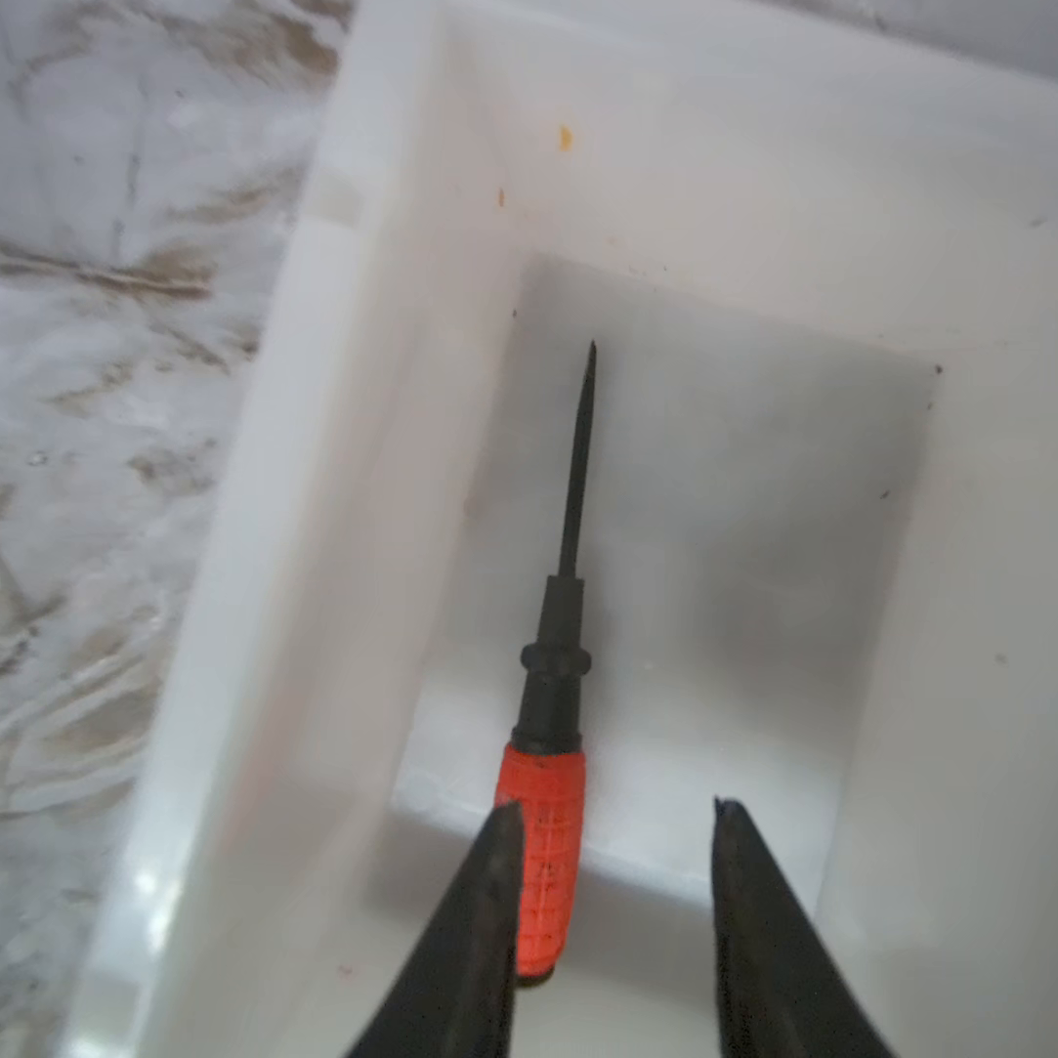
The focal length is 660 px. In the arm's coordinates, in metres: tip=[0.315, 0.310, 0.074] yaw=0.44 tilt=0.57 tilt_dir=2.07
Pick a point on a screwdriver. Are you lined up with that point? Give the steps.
Screwdriver: at (545, 762)
Where the gripper would land: (634, 735)
Error right in the picture ≈ -0.018 m
Error up in the picture ≈ -0.001 m
Picture right, in the arm's axes = (cos(yaw), sin(yaw)) = (cos(0.44), sin(0.44)) = (0.905, 0.426)
Picture up, in the arm's axes = (-sin(yaw), cos(yaw)) = (-0.426, 0.905)
Move = error right × picture right + error up × picture up = -0.018 × (0.905, 0.426) + (-0.001) × (-0.426, 0.905) = (-0.016, -0.009) m
Target = tip + move = (0.315, 0.310) + (-0.016, -0.009) = (0.299, 0.301) m
Distance to move = √((-0.016)² + (-0.009)²) = 0.018 m
Lined up (within 0.02 m)? 0.018 < 0.02, so yes
